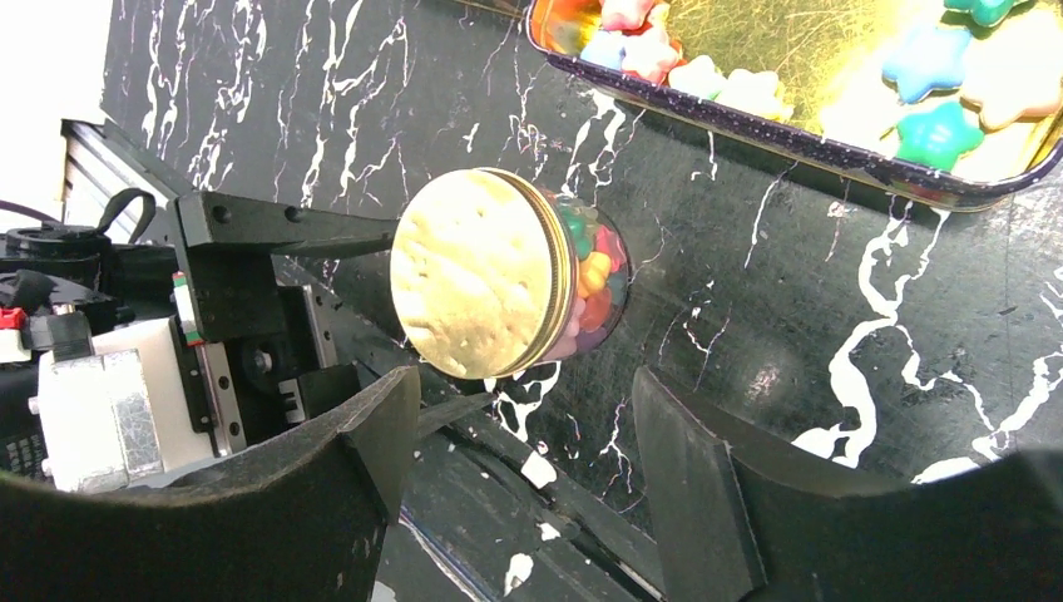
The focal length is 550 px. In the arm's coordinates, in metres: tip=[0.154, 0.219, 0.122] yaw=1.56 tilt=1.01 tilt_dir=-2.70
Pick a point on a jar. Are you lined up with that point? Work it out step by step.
Jar: at (510, 266)
Going straight down, the gripper lands at: (667, 347)
Error right in the image ≈ -0.033 m
Error up in the image ≈ 0.034 m
Image right, in the arm's axes = (cos(yaw), sin(yaw)) = (cos(1.56), sin(1.56)) = (0.011, 1.000)
Image up, in the arm's axes = (-sin(yaw), cos(yaw)) = (-1.000, 0.011)
Move = error right × image right + error up × image up = -0.033 × (0.011, 1.000) + 0.034 × (-1.000, 0.011) = (-0.034, -0.033) m
Target = tip + move = (0.154, 0.219) + (-0.034, -0.033) = (0.120, 0.186) m
Length of the move = √((-0.034)² + (-0.033)²) = 0.047 m
Lined up (within 0.02 m)? 0.047 ≥ 0.02, so no
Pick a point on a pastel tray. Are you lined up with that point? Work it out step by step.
Pastel tray: at (817, 40)
Going straight down, the gripper lands at: (667, 347)
Error right in the image ≈ 0.062 m
Error up in the image ≈ 0.117 m
Image right, in the arm's axes = (cos(yaw), sin(yaw)) = (cos(1.56), sin(1.56)) = (0.011, 1.000)
Image up, in the arm's axes = (-sin(yaw), cos(yaw)) = (-1.000, 0.011)
Move = error right × image right + error up × image up = 0.062 × (0.011, 1.000) + 0.117 × (-1.000, 0.011) = (-0.116, 0.063) m
Target = tip + move = (0.154, 0.219) + (-0.116, 0.063) = (0.038, 0.282) m
Length of the move = √((-0.116)² + 0.063²) = 0.132 m
Lined up (within 0.02 m)? 0.132 ≥ 0.02, so no
